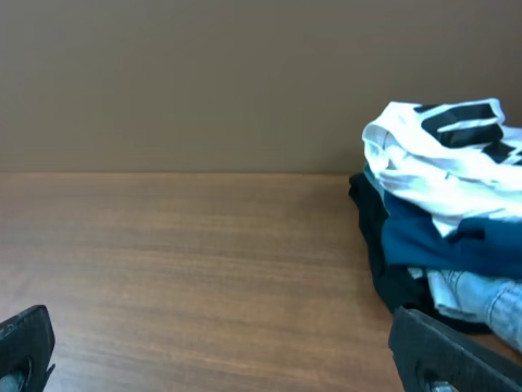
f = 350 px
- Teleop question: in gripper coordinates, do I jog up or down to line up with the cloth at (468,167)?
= down
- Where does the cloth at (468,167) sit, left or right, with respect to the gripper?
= right
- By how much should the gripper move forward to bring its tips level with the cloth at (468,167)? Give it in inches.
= 9.3
